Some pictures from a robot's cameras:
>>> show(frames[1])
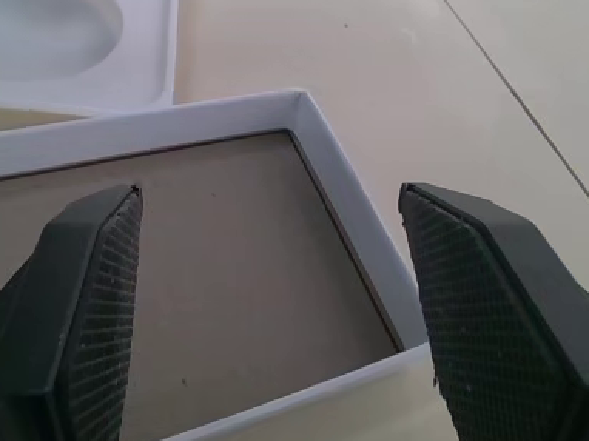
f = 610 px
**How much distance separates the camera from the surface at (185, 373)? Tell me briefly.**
Roughly 16.2 cm from the viewpoint.

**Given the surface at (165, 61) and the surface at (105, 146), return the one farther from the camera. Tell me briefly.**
The surface at (165, 61) lies farther out.

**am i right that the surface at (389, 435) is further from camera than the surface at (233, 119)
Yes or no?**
No.

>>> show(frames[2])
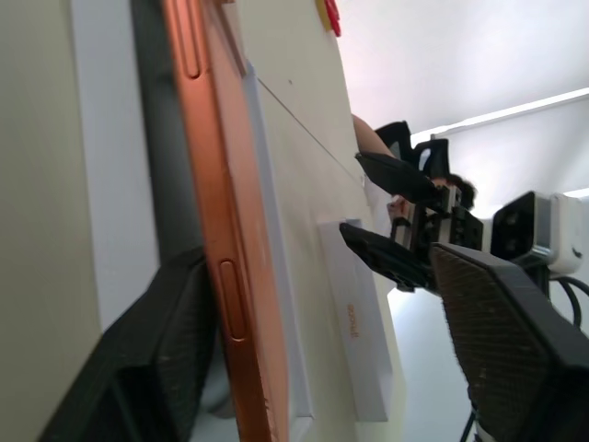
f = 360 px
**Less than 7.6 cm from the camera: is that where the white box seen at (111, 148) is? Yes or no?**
No.

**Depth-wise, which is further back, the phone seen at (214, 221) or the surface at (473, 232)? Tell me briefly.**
The more distant is the surface at (473, 232).

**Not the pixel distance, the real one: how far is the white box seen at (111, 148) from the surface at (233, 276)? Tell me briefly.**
Close to 6.5 cm.

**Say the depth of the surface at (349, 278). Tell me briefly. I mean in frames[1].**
It's about 19.6 cm away.

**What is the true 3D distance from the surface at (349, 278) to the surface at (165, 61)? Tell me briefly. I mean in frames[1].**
Somewhere around 10.6 cm.

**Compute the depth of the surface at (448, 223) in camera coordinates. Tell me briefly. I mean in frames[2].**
About 25.4 cm from the camera.

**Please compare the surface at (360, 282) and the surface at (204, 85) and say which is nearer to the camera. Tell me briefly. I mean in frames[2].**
The surface at (204, 85), it seems.

